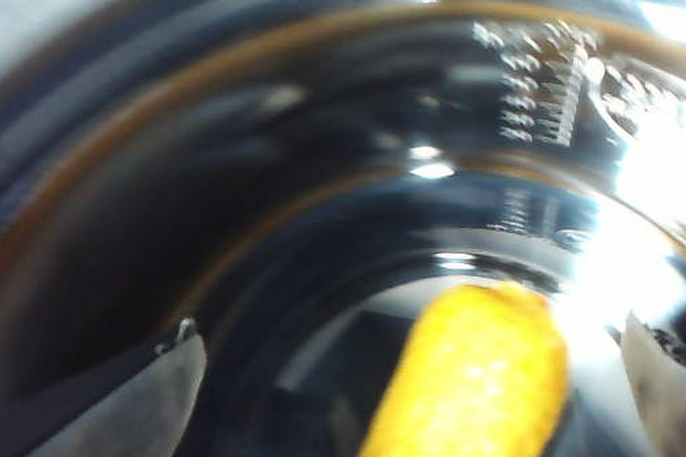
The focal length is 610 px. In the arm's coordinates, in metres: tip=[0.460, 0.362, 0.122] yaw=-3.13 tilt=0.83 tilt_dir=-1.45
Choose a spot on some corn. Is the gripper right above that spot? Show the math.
Corn: pixel (467, 407)
Going straight down, the gripper lands at: (423, 355)
Offset right in the picture ≈ 0.012 m
Offset up in the picture ≈ -0.019 m
Picture right, in the arm's axes = (cos(yaw), sin(yaw)) = (cos(-3.13), sin(-3.13)) = (-1.000, -0.012)
Picture up, in the arm's axes = (-sin(yaw), cos(yaw)) = (0.012, -1.000)
Move = offset right × picture right + offset up × picture up = 0.012 × (-1.000, -0.012) + (-0.019) × (0.012, -1.000) = (-0.012, 0.019) m
Goal = tip + move = (0.460, 0.362) + (-0.012, 0.019) = (0.448, 0.381) m
Distance to move = √((-0.012)² + 0.019²) = 0.022 m
Lined up (within 0.02 m)? 0.022 ≥ 0.02, so no
